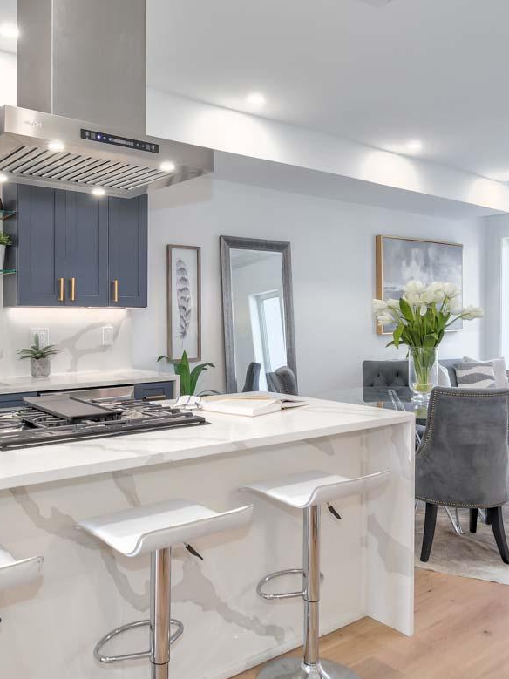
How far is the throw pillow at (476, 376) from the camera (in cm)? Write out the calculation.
Edges: (454, 376), (495, 376)
Actual span: about 34.5 cm
Span in the image = 495 - 454 = 41 px
Focal length: about 620 px
Distance = focal length * actual span / span in the image = 620 * 34.5 / 41 = 521.7 cm
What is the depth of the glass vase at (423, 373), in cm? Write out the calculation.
Edges: (423, 346), (423, 407)
Actual span: about 35.3 cm
Span in the image = 407 - 346 = 61 px
Distance = focal length * actual span / span in the image = 620 * 35.3 / 61 = 358.8 cm
